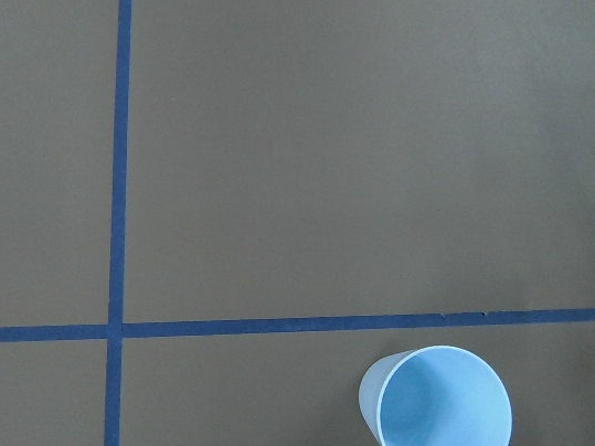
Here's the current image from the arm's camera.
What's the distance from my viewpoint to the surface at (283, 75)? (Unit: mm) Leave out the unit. 401
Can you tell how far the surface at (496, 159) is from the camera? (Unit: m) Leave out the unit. 0.409
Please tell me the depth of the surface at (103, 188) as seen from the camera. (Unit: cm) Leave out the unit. 36.7
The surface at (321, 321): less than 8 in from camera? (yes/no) No
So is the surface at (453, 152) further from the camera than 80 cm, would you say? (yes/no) No
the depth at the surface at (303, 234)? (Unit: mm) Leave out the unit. 380
